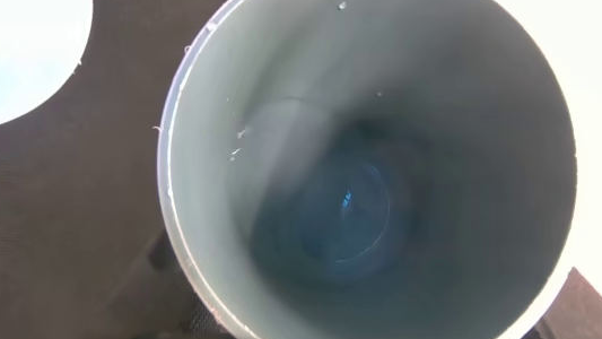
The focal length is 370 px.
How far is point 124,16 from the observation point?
23.4 cm

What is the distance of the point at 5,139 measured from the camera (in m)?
0.19

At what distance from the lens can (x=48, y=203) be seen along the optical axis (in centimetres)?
21.9

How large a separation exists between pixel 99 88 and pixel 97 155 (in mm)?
42

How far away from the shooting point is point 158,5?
25.3cm

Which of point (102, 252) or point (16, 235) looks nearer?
point (16, 235)

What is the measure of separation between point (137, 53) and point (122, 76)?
19 mm

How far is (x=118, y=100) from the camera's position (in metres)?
0.24

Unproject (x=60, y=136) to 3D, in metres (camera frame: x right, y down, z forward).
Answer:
(-0.140, -0.019, 0.217)

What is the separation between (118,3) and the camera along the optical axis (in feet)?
0.75

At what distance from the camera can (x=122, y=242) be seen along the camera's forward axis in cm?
26.9

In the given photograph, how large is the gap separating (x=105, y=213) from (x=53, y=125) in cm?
6.8

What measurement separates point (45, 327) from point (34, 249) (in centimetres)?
5.6

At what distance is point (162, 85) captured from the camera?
0.27m

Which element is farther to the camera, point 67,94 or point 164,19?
point 164,19

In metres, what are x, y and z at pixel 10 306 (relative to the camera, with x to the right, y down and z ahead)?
(-0.167, 0.079, 0.214)
